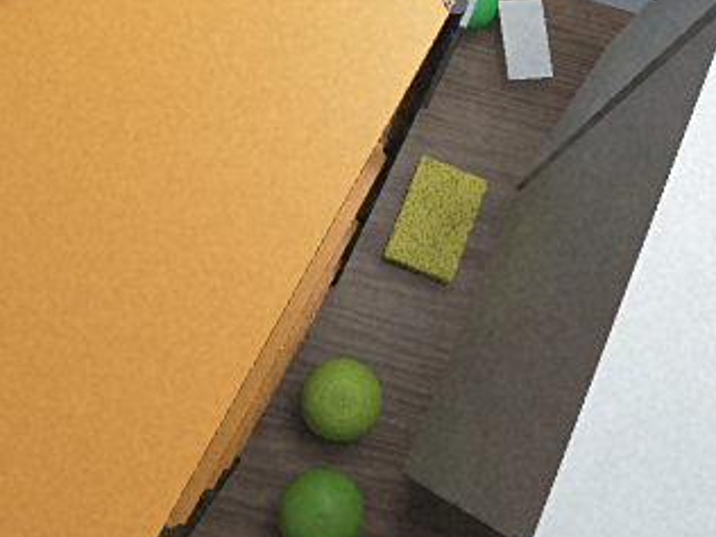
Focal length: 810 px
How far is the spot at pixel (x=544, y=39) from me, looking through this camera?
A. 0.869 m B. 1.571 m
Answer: A
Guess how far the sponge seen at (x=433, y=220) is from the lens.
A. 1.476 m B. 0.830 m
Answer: B
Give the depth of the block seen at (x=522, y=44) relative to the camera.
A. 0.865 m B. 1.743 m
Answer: A
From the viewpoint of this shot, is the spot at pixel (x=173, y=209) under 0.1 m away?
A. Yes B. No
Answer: B
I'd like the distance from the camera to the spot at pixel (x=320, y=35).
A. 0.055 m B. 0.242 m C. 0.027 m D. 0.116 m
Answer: B
